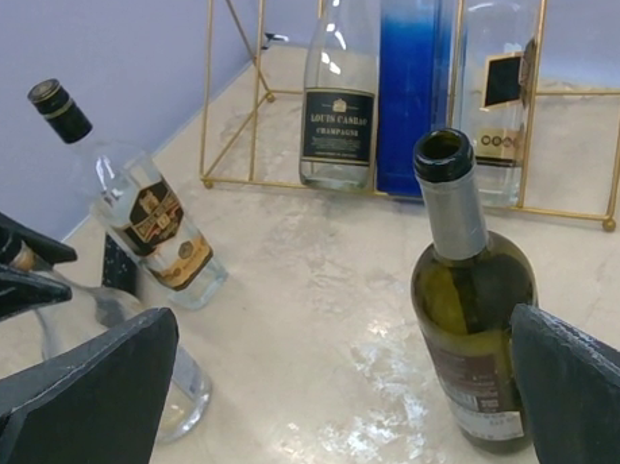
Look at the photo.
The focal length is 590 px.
(1) What's the lateral misalignment of the black cap at x=49, y=96 relative to the jaws, in inches?
Solution: Left: 9.4 inches.
(2) Check whether the bottle at x=474, y=279 sits less than 4 inches away from the jaw tips. True or false?
Solution: False.
(3) Would moving the gripper 6 inches in its pointing direction leave it still before the black cap at x=49, y=96? True or false?
Solution: True.
